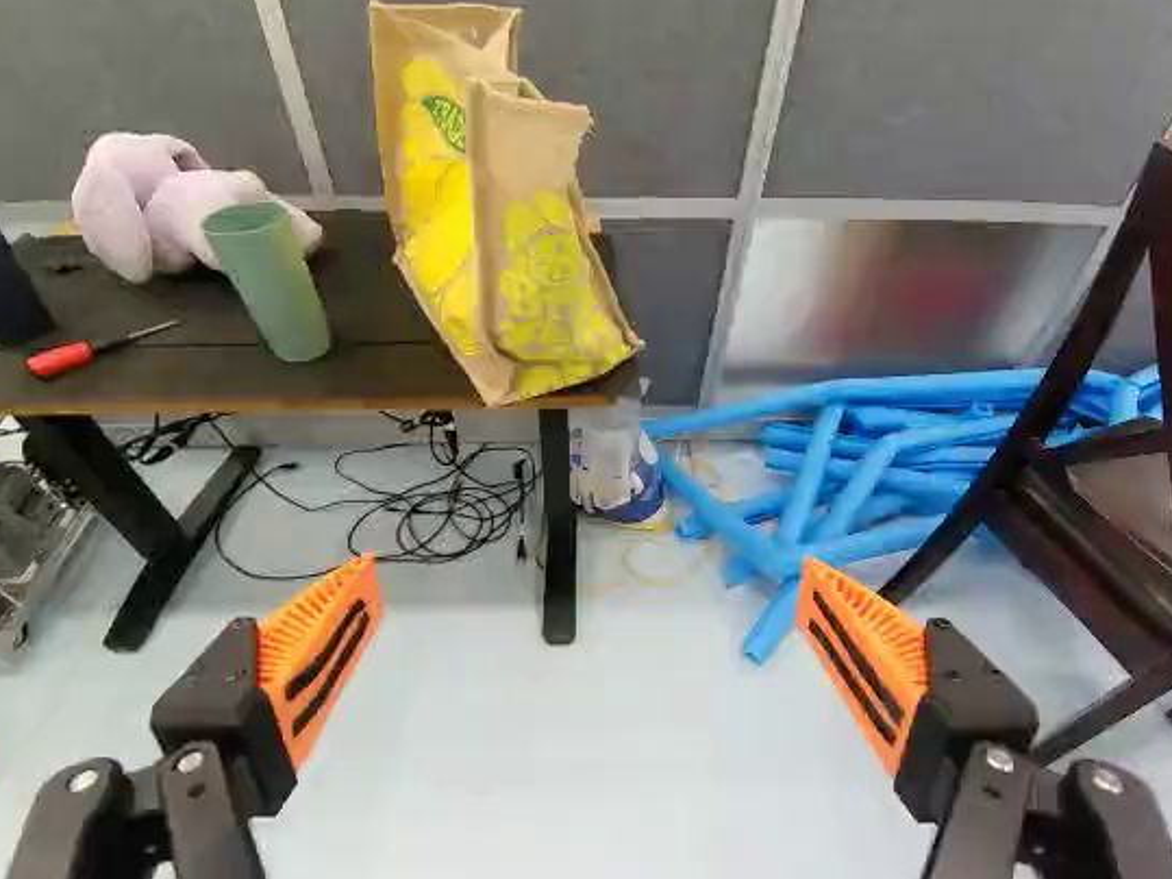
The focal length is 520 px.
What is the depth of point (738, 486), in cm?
138.5
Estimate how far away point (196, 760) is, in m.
0.10
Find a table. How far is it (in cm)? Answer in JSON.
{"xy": [181, 377], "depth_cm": 62.5}
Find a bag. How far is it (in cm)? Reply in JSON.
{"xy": [538, 273], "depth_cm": 48.1}
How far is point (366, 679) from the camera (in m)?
1.02
